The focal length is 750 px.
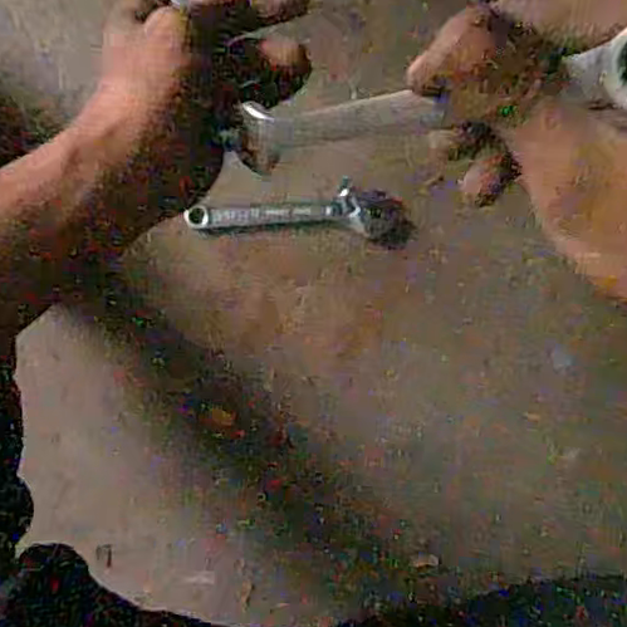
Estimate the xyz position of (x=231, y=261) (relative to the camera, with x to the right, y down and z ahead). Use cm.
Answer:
(-6.3, -3.8, 58.3)

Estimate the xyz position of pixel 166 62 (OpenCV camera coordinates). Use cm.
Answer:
(-5.7, -9.5, 30.2)

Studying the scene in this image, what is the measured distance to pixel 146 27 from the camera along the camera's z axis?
1.017 ft

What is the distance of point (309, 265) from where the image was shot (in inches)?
23.06

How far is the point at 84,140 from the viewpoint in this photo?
0.939ft

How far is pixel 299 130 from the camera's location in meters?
0.563

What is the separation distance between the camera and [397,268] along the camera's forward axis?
22.59 inches

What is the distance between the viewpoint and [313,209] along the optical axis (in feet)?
1.904

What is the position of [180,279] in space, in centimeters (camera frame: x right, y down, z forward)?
(-10.1, -2.4, 57.6)

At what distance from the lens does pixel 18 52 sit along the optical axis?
0.573 metres

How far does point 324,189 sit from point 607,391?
0.284m

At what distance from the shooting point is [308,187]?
0.577 m

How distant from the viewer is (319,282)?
23.11 inches
